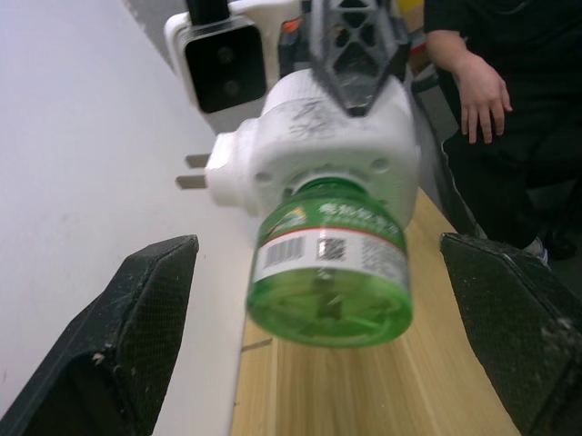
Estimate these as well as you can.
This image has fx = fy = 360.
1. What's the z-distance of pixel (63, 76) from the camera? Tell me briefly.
About 15.9 in from the camera.
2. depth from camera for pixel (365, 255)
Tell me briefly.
The camera is 3.1 in from pixel (365, 255).
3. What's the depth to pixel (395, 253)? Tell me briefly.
Maybe 3.3 in.
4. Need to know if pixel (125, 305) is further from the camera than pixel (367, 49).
no
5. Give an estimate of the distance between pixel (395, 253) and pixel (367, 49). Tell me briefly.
Close to 2.5 in.
